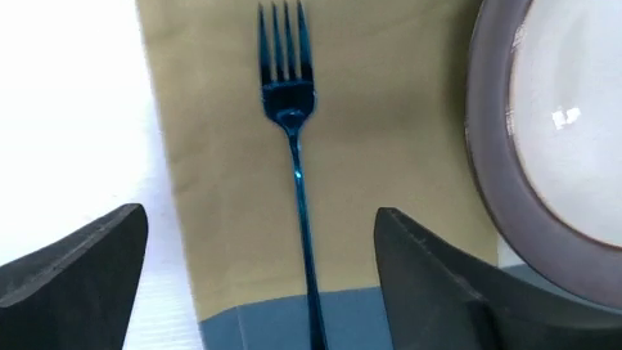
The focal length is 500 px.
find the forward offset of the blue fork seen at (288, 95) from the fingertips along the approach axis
8.5 centimeters
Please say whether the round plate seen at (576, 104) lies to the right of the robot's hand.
yes
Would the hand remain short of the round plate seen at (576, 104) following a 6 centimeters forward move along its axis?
yes
